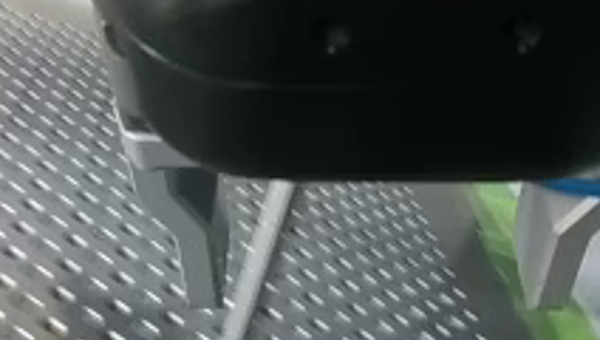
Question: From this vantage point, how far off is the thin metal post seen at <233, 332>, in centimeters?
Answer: about 23.3 centimeters

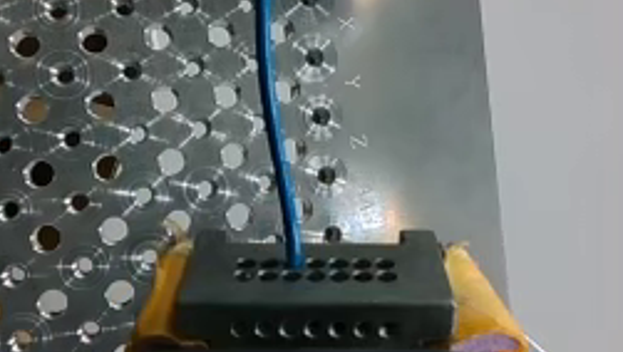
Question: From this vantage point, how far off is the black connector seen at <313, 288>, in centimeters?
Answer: about 10.8 centimeters

